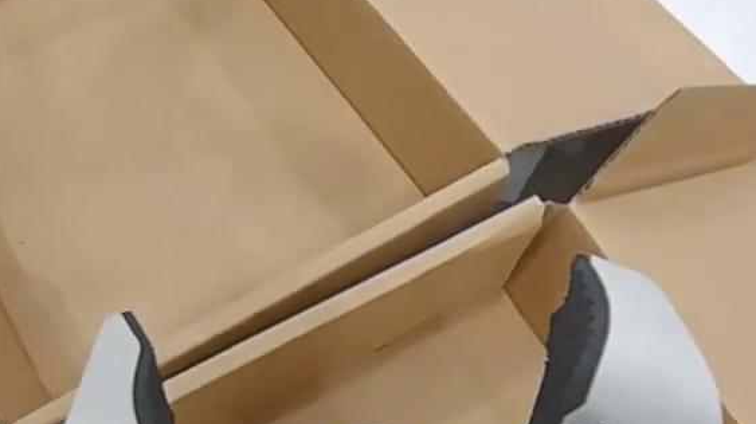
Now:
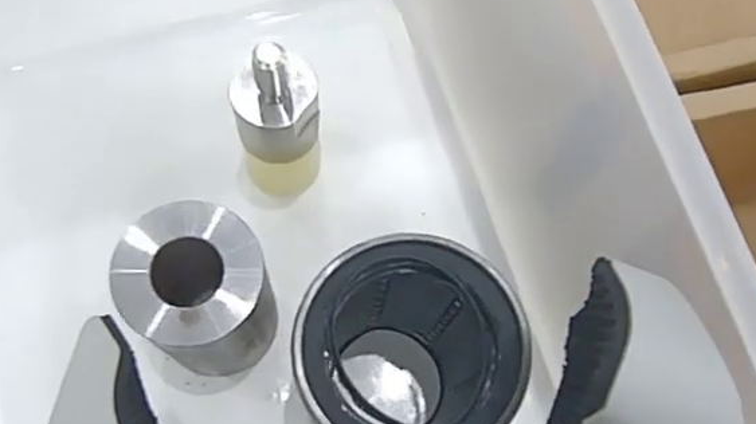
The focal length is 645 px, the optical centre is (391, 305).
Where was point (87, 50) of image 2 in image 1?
out of view
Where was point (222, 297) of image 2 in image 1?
out of view
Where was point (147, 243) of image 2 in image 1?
out of view
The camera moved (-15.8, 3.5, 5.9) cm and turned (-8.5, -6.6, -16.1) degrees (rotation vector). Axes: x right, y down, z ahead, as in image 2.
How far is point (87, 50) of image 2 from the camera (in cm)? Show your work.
Same point in image 1: out of view, so can't triangulate
Depth by eye ≈ 22.7 cm
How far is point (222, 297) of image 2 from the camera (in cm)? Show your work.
Same point in image 1: out of view, so can't triangulate
Depth by eye ≈ 15.8 cm
